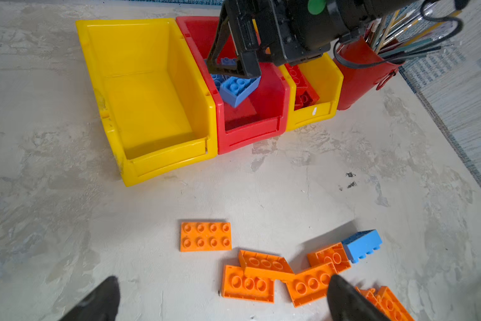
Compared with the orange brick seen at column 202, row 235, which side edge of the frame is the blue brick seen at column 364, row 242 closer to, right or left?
right

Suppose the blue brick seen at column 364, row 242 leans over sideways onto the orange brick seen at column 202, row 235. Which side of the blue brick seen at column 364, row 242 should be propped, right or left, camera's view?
left

